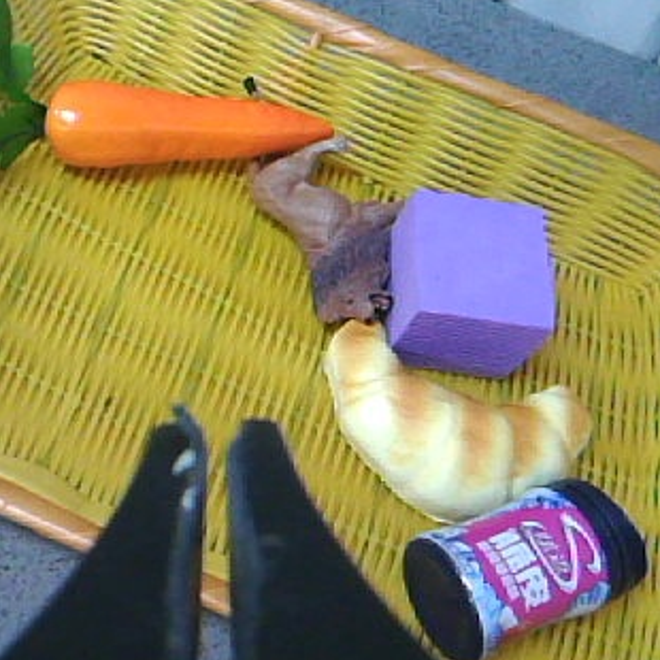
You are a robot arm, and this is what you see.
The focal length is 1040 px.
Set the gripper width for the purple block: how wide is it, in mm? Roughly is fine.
68 mm
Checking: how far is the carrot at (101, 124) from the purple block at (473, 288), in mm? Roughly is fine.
179 mm
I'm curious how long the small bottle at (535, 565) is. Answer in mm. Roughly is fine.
87 mm
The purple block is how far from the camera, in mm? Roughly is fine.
437 mm
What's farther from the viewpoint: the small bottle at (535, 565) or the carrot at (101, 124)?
the carrot
